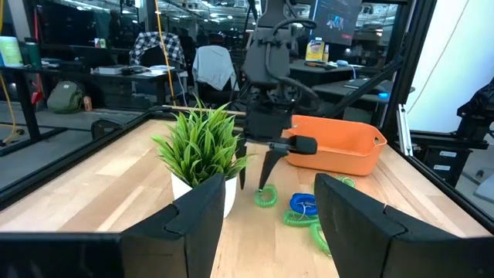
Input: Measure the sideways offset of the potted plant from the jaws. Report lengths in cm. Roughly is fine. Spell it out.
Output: seven centimetres to the left
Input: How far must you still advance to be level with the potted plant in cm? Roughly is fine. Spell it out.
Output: seventeen centimetres
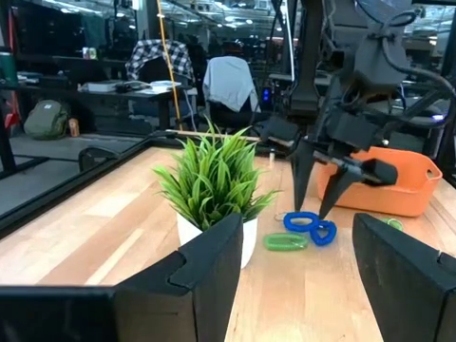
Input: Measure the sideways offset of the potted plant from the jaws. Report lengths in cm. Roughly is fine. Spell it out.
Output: seven centimetres to the left
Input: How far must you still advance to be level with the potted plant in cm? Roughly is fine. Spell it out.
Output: eighteen centimetres
